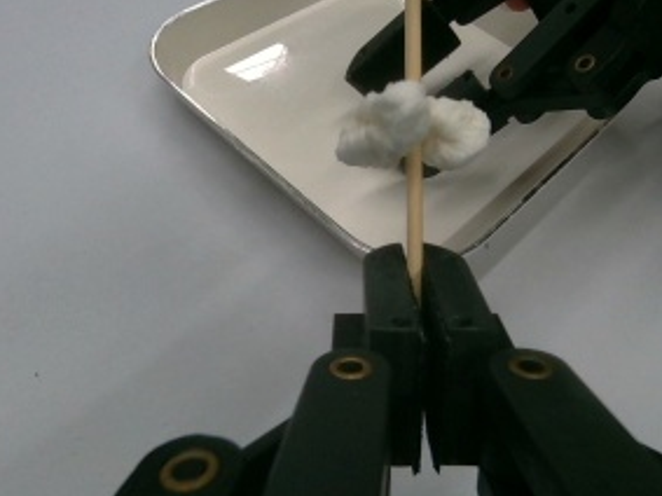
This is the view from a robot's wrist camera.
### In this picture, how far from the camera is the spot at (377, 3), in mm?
I'd say 248 mm.

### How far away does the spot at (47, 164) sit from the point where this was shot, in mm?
184 mm or so.

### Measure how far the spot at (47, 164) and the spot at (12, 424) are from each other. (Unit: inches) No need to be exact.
~4 in

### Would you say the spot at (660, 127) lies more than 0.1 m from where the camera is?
Yes

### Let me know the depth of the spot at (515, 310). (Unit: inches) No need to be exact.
6 in from the camera.

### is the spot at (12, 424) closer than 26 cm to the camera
Yes

